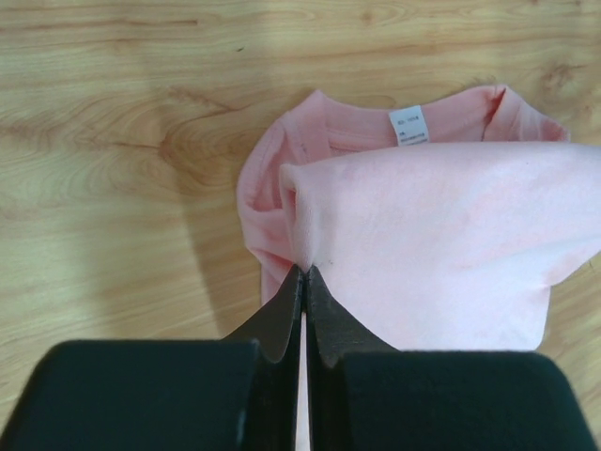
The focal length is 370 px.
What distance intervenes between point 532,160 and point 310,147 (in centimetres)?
11.7

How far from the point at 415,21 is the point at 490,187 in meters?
0.125

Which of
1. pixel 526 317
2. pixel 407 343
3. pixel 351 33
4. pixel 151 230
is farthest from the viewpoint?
pixel 526 317

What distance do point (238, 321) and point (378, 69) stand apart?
0.180m

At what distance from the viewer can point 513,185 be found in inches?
7.26

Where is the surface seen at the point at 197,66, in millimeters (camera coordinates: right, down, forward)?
(-55, -82, 184)

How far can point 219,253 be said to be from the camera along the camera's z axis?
21.2 centimetres

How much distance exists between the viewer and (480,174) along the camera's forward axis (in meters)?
0.178

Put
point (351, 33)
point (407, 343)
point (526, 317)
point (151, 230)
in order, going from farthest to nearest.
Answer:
point (526, 317) → point (407, 343) → point (351, 33) → point (151, 230)

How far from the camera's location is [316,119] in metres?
0.215

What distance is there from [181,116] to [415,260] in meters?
0.147

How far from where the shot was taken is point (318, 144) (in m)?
0.218

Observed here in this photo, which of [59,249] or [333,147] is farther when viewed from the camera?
[333,147]

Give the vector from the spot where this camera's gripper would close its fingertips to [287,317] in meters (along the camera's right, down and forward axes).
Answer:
(-0.004, 0.002, -0.057)

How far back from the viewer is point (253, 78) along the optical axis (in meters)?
0.198

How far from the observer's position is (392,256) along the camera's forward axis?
0.640ft

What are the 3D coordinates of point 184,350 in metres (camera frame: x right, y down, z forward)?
(-0.011, 0.011, 0.033)

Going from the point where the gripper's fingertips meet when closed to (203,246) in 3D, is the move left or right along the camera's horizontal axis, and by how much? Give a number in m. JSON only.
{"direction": "left", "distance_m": 0.057}

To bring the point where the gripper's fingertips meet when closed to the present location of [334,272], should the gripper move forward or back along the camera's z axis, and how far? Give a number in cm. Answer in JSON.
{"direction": "forward", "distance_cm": 3.4}

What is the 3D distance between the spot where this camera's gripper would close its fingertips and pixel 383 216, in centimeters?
5.3

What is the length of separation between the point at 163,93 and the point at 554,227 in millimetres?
223

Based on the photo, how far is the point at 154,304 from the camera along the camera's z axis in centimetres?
20.2

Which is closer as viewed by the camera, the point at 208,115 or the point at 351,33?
the point at 208,115

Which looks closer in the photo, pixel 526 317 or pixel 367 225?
pixel 367 225

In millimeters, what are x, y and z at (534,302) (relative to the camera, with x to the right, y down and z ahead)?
(168, 54, 267)

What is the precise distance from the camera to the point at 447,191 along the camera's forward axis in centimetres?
17.8

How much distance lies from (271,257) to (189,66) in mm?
111
